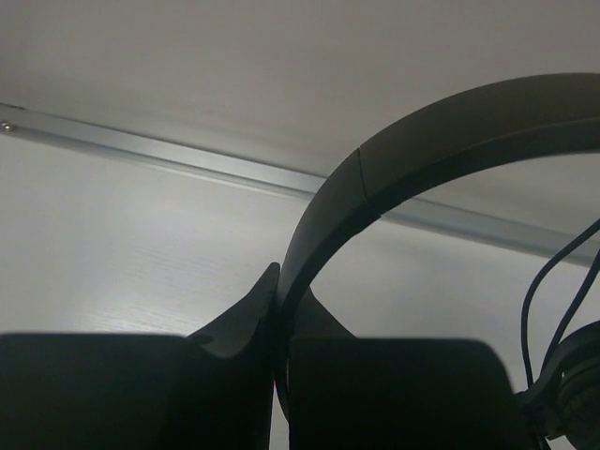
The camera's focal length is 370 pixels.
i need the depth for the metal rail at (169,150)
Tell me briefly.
Estimated at 405 millimetres.
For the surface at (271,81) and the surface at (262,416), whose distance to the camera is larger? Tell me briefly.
The more distant is the surface at (271,81).
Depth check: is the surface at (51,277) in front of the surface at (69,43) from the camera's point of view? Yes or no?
no
